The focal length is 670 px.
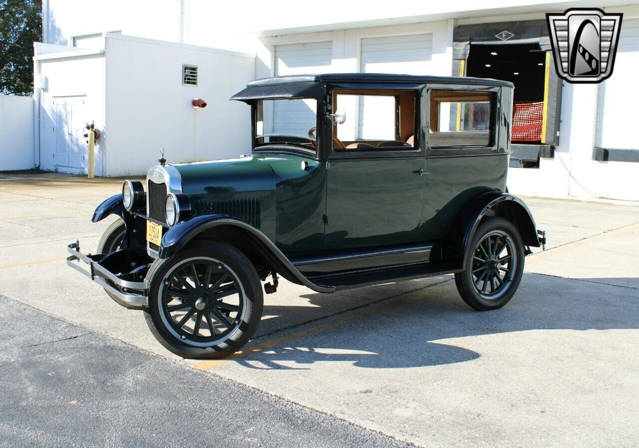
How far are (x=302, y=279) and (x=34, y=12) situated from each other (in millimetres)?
28348

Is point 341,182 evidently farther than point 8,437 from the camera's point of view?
Yes

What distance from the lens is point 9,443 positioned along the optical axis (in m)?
3.13

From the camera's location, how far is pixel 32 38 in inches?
1115

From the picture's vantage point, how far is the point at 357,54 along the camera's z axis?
57.1 feet

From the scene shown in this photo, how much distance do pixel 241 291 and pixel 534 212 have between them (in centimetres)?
882

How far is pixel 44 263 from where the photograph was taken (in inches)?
272

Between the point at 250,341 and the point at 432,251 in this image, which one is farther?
the point at 432,251

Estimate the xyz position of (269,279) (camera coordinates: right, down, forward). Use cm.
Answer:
(-50, 56, 668)

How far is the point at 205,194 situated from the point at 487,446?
2436 mm

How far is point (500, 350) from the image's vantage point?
4598 millimetres

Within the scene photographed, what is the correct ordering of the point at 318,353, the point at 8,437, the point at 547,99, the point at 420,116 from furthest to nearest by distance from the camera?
the point at 547,99, the point at 420,116, the point at 318,353, the point at 8,437

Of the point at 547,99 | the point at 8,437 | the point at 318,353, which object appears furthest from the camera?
the point at 547,99

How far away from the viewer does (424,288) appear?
634 centimetres

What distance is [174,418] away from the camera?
11.2 ft

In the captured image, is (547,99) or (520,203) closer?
(520,203)

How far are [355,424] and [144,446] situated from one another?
103 cm

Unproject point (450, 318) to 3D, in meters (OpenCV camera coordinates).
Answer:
(1.05, 0.76, 5.38)

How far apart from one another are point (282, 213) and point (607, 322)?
2.74 meters

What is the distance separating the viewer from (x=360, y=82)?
5.02m

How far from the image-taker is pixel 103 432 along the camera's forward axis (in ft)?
10.7

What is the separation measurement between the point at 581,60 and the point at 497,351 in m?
11.8

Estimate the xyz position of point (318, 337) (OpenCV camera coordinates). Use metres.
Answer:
(-0.01, 0.81, 4.79)
